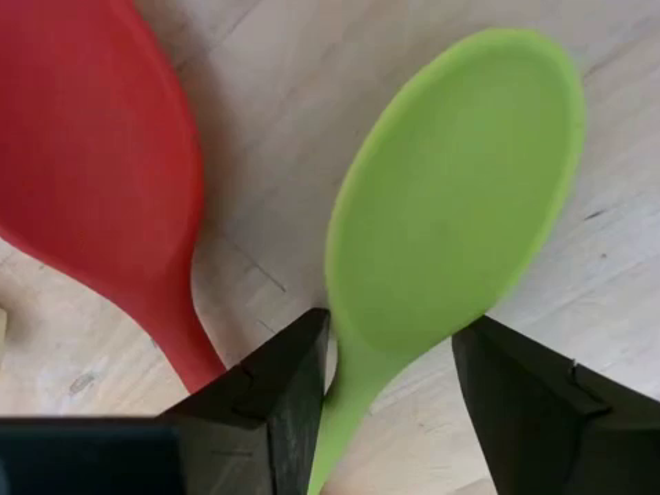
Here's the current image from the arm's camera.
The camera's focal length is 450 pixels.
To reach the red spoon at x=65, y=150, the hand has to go left.
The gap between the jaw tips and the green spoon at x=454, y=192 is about 41 millimetres.
